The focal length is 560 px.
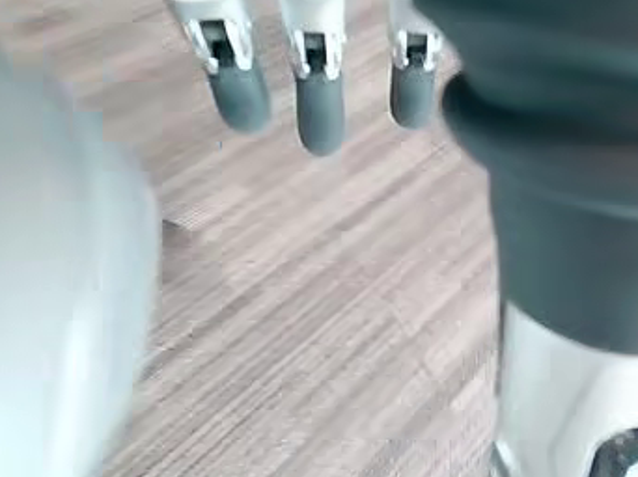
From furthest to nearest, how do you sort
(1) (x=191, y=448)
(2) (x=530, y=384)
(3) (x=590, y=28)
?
(1) (x=191, y=448)
(2) (x=530, y=384)
(3) (x=590, y=28)

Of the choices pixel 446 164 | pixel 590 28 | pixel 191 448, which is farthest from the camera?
pixel 446 164

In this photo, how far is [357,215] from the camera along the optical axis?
70.2 centimetres

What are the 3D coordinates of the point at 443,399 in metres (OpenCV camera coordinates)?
(0.163, 0.212, 0.729)

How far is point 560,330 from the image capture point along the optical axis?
0.207 ft

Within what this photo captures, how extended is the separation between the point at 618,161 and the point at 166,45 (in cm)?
63.7

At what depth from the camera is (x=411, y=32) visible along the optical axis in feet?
0.555

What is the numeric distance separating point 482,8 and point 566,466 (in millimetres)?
61

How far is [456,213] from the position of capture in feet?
2.500

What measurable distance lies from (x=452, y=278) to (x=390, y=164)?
0.175m

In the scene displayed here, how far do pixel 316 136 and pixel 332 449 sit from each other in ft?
1.731

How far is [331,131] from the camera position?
0.717ft

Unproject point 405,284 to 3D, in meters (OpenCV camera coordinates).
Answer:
(0.112, 0.058, 0.722)

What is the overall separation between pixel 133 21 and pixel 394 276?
398mm

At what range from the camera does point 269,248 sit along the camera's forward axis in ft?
2.148

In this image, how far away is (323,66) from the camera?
0.618 ft

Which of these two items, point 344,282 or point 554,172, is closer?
point 554,172

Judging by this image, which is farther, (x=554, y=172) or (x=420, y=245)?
(x=420, y=245)

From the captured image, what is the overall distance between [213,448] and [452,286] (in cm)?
35.3

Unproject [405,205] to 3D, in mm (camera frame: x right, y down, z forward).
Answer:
(114, -44, 732)

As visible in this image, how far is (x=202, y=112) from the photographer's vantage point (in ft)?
2.090

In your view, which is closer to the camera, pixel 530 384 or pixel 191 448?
pixel 530 384

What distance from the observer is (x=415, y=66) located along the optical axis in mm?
184
